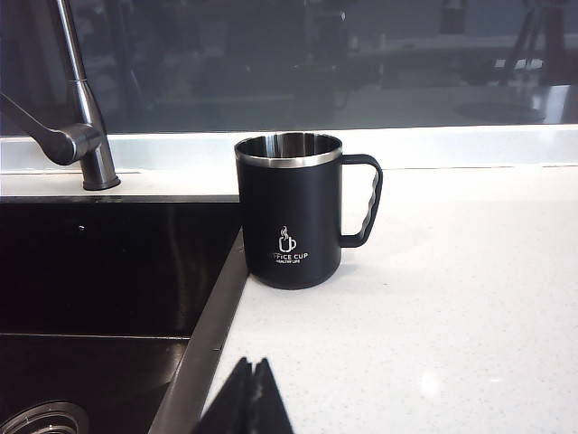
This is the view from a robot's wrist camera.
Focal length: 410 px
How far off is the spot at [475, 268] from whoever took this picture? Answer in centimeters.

35.0 cm or so.

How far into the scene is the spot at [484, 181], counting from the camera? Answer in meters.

Estimated at 0.543 m.

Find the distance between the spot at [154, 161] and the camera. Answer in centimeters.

The camera is 62.4 cm from the spot at [154, 161].

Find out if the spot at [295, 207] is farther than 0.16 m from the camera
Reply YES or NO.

YES

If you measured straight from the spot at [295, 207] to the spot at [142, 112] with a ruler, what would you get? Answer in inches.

~16.4 in

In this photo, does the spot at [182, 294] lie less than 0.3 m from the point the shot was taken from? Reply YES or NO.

NO

